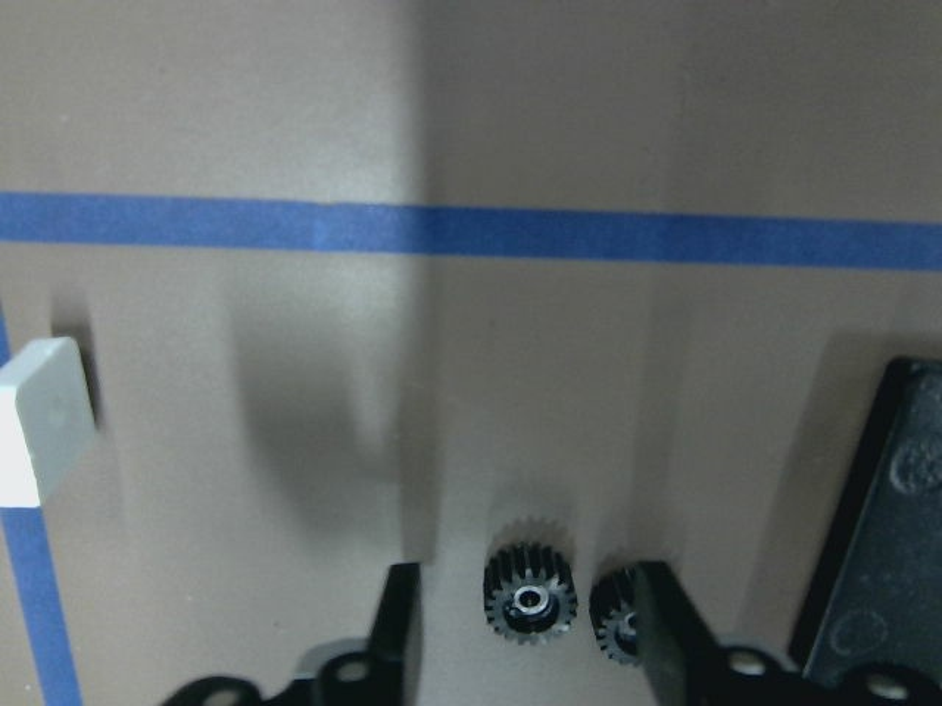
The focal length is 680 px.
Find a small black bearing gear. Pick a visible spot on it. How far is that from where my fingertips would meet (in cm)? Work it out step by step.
Where the fingertips would meet: at (527, 600), depth ≈ 16.0 cm
Small black bearing gear: at (527, 577), depth ≈ 15.7 cm
Forward = object depth - fingertip depth = 15.7 - 16.0 = -0.3 cm
Right of the fingertips ≈ 0.0 cm
Down from the fingertips ≈ -0.6 cm
Distance = √(forward² + right² + down²) = √((-0.3)² + 0.0² + (-0.6)²) = 0.7 cm
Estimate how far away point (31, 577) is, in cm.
16.4
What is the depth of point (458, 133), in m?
0.13
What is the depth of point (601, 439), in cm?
15.4
